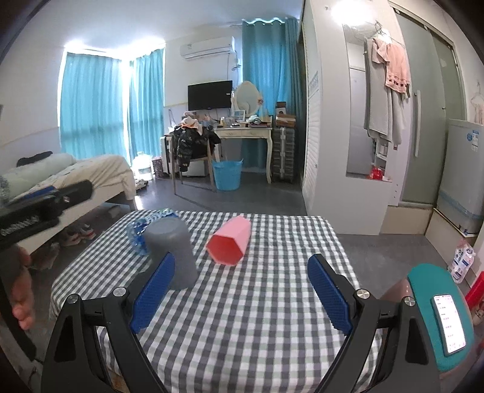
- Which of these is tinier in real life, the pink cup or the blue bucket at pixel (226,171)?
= pink cup
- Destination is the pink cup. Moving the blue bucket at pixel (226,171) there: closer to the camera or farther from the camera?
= closer
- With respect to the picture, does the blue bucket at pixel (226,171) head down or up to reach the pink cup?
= down
